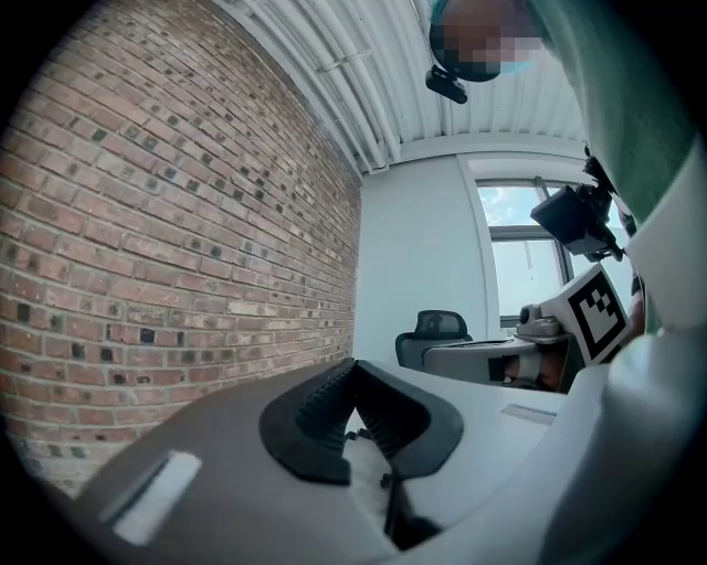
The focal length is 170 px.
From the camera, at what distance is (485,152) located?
1.14 m

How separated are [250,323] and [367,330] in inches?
38.19

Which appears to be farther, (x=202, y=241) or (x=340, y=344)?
(x=340, y=344)

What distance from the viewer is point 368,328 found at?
4.413 feet

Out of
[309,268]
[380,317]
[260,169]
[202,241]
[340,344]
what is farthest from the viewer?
[380,317]

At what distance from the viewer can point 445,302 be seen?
1129 millimetres

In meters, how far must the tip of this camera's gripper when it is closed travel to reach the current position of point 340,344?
1.15

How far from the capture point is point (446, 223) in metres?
1.23

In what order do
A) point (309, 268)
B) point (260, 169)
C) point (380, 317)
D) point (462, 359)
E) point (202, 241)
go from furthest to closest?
point (380, 317) > point (309, 268) > point (260, 169) > point (202, 241) > point (462, 359)

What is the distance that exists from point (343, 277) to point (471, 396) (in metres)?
1.19

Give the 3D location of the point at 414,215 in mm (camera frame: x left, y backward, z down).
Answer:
(-558, -1368, -574)

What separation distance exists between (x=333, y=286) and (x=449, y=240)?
97.6cm

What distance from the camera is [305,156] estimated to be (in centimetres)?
84.2

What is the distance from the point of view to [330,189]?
110.0cm

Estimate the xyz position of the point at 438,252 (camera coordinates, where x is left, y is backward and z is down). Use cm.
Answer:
(-68.4, -122.6, -22.5)

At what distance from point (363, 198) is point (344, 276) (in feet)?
3.10

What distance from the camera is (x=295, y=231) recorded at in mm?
793

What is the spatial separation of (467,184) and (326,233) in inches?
52.36

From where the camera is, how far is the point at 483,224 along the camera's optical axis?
3.596ft

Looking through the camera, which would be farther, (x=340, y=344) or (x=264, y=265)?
(x=340, y=344)

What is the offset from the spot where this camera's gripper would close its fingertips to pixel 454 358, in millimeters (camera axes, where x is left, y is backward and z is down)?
(-82, -15, 15)

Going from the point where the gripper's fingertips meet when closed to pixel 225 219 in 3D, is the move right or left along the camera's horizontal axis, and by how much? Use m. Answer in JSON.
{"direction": "left", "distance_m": 0.440}

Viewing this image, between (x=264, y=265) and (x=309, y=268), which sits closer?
(x=264, y=265)

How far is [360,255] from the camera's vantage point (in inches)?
59.68

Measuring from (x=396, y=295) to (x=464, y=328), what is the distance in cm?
57.6

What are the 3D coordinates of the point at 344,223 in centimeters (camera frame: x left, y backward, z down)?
(6.0, -127.5, -45.1)

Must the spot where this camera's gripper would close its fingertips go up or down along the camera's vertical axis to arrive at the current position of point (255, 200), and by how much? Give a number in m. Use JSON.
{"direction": "up", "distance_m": 0.377}
